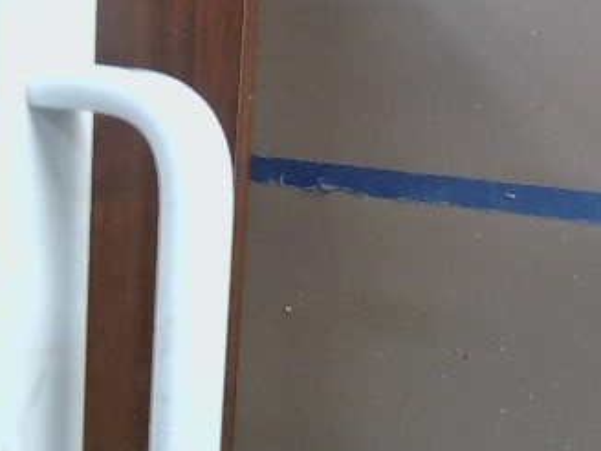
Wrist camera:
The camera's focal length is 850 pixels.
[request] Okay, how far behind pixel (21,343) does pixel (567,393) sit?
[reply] Close to 13.5 centimeters.
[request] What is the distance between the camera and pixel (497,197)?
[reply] 27.3 centimeters or so.
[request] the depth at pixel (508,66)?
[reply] The depth is 26.8 centimeters.
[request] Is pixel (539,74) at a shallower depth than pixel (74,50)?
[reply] no
